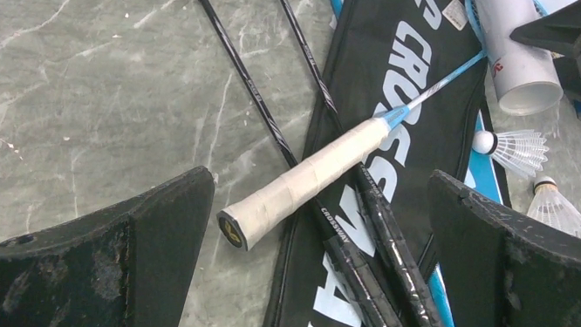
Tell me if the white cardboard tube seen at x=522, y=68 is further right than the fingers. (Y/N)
Y.
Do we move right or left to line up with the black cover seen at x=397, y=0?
Going by the photo, right.
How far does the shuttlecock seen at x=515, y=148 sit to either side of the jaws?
My estimate is 21.2 cm to the right.
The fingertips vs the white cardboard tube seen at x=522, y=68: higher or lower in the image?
In the image, the fingertips appear lower than the white cardboard tube seen at x=522, y=68.
